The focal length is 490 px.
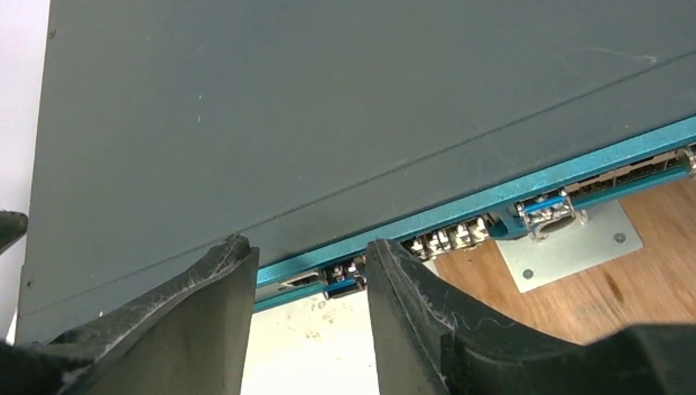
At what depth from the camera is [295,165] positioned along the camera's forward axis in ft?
0.567

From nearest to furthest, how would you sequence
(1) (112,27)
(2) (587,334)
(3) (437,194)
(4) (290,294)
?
(3) (437,194) → (4) (290,294) → (1) (112,27) → (2) (587,334)

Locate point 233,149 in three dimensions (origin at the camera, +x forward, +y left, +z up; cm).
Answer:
(18.8, 4.5, 1.9)

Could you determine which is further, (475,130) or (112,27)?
(112,27)

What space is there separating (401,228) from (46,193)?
19.0 cm

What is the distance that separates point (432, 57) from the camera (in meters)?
0.161

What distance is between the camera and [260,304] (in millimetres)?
207

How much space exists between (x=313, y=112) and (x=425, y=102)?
42mm

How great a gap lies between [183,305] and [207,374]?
1.3cm

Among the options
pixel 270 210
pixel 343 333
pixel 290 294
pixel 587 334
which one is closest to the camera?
pixel 270 210

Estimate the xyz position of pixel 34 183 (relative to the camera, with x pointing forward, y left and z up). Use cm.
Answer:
(24.4, 16.4, 0.7)

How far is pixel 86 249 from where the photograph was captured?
0.689 ft

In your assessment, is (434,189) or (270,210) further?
(270,210)

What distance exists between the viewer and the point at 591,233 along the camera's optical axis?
1.330 ft

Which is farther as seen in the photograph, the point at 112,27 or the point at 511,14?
the point at 112,27

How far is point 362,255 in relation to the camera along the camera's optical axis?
162 mm

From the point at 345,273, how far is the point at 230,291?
63 mm

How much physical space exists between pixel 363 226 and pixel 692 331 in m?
0.121

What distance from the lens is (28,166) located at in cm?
68.2

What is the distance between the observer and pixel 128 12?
25.1 centimetres

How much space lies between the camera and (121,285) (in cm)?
19.4

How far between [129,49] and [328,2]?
11.7cm

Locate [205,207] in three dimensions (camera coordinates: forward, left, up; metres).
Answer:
(0.186, 0.055, -0.004)
